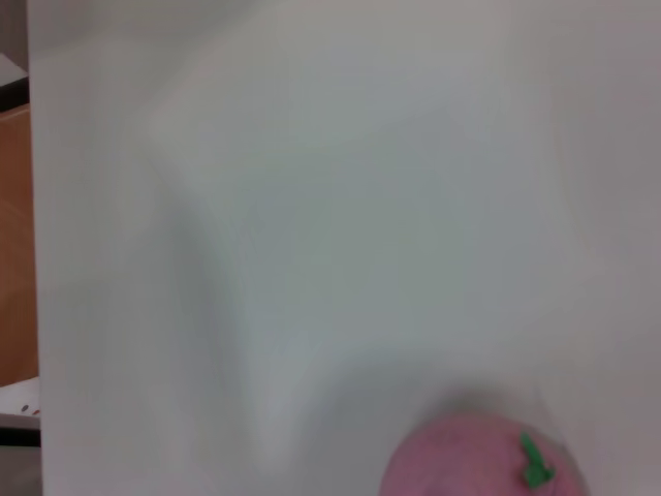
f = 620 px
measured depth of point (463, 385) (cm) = 20.4
